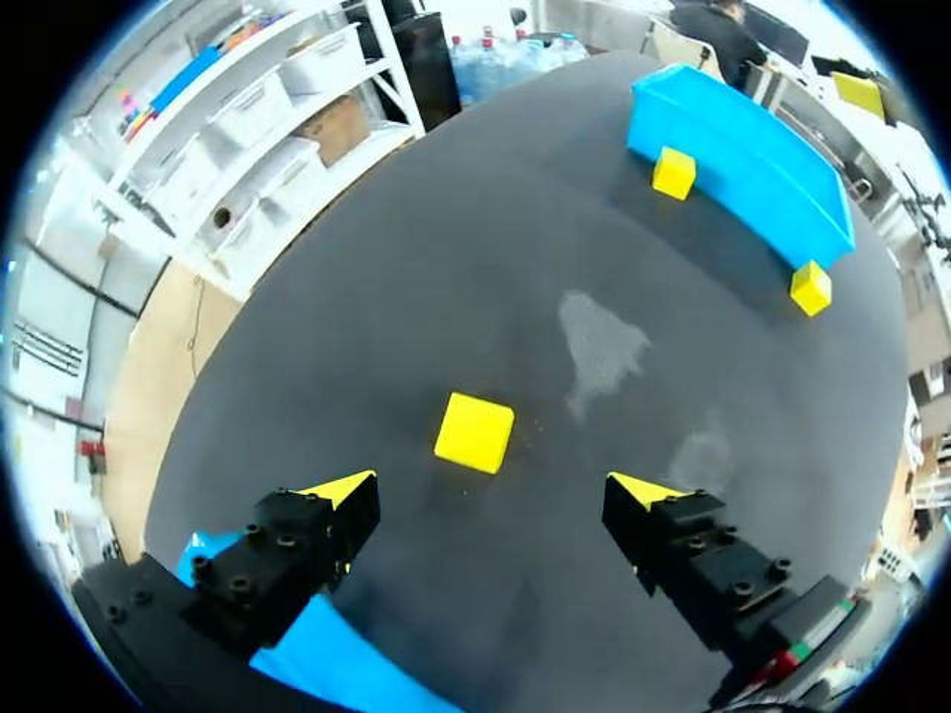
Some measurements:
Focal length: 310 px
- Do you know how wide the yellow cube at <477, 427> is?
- 3.2 cm
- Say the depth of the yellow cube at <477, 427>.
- 14.3 cm
